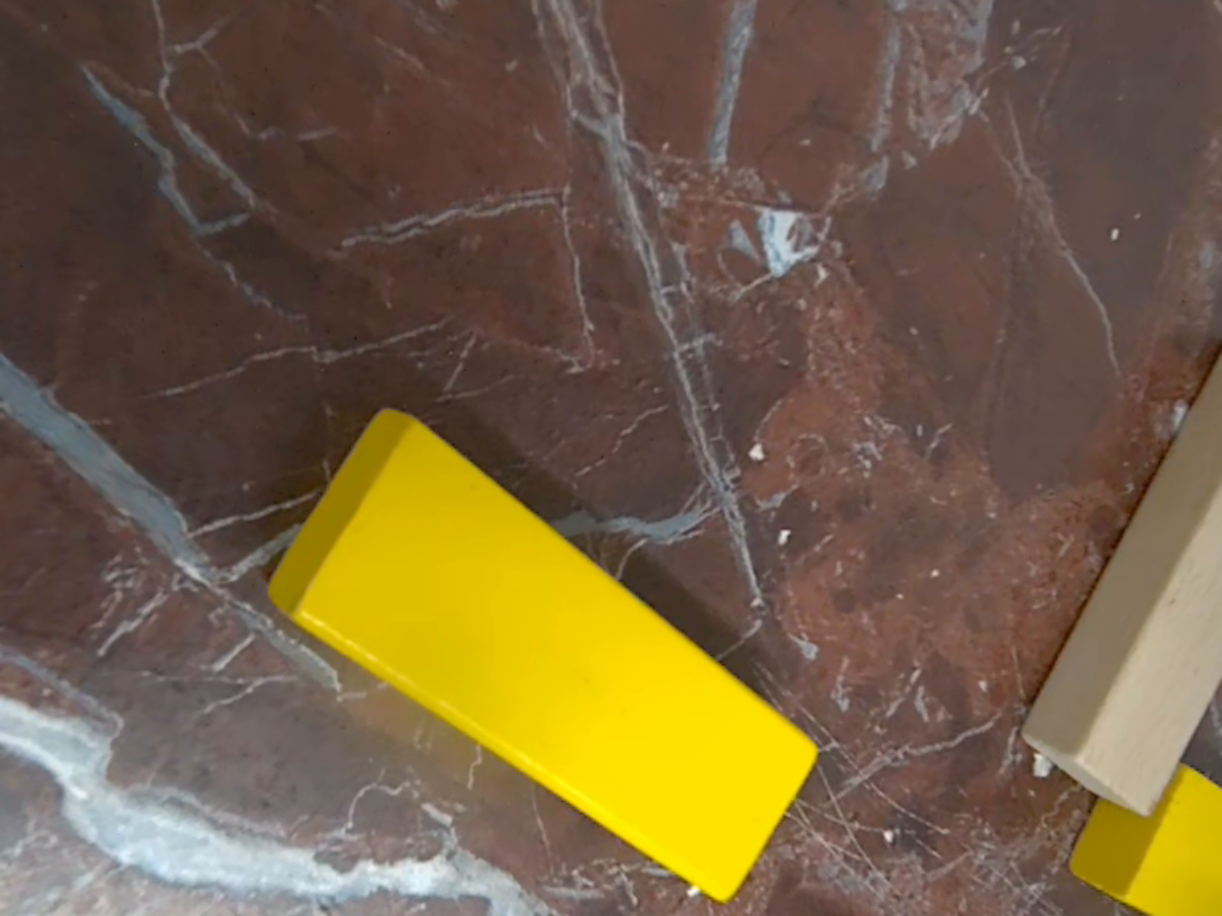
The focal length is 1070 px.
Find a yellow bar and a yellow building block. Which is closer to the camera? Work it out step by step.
Yellow bar: pixel (1191, 862), depth ≈ 22.7 cm
Yellow building block: pixel (430, 579), depth ≈ 14.5 cm
Compare the depths: 14.5 < 22.7
Answer: yellow building block
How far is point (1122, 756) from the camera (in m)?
0.21
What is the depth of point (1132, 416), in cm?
21.6
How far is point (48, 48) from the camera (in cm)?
12.9
